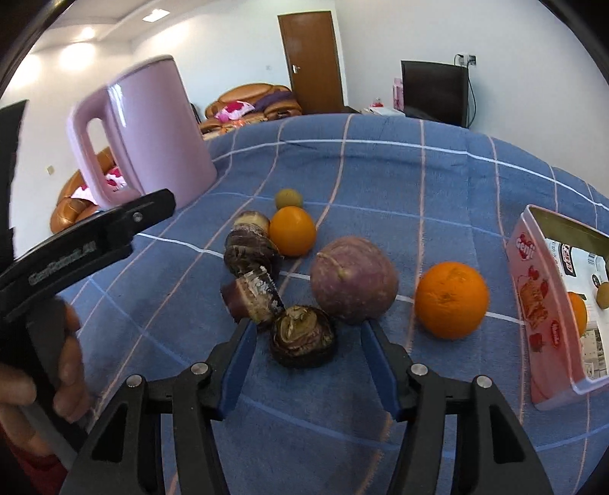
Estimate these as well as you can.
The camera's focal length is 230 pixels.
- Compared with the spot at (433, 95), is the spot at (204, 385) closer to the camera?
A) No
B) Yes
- B) Yes
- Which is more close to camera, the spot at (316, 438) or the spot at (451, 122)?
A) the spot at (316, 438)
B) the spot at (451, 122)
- A) the spot at (316, 438)
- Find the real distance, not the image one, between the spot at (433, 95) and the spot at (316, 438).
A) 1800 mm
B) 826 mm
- A) 1800 mm
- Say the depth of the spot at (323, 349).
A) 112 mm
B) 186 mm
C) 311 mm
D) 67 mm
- A) 112 mm
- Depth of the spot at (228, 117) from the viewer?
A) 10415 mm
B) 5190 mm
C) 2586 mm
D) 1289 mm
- C) 2586 mm
